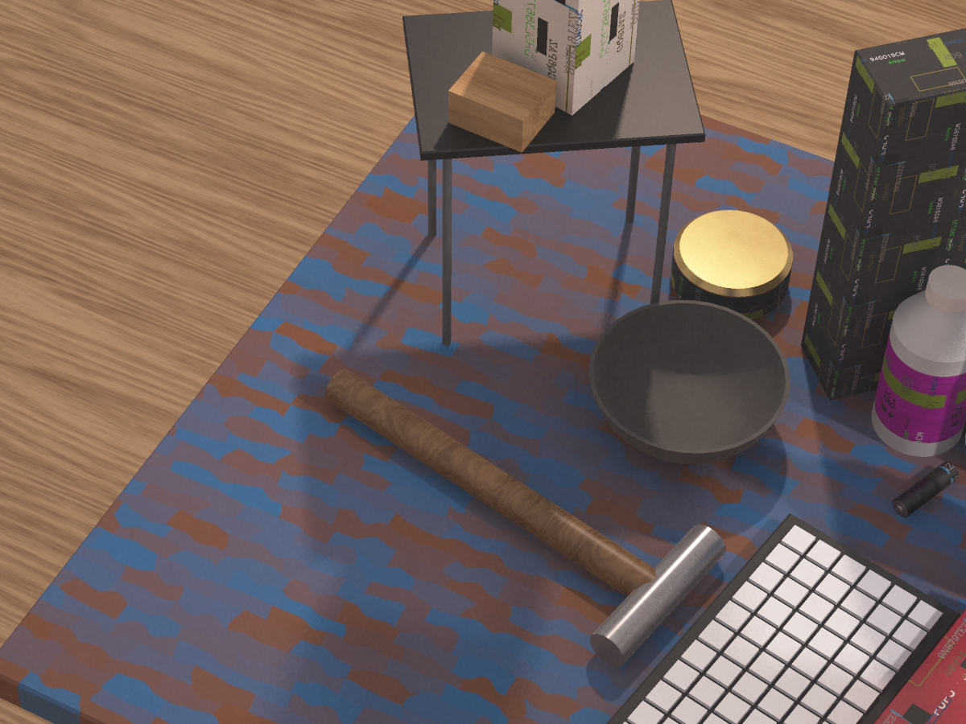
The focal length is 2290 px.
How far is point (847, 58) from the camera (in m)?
2.71
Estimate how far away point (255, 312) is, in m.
2.43
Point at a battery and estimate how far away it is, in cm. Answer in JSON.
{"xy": [925, 489], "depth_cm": 151.1}
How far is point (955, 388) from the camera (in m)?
1.50
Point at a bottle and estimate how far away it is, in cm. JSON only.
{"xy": [925, 369], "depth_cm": 148.2}
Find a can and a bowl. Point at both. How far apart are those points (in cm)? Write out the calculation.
Can: pixel (732, 262), depth ≈ 161.4 cm
Bowl: pixel (688, 380), depth ≈ 158.2 cm
Gap across the image ≈ 9.0 cm
Depth gap = 161.4 - 158.2 = 3.2 cm
Distance = sqrt(gap across the image^2 + depth gap^2) = sqrt(9.0^2 + 3.2^2) = 9.6 cm
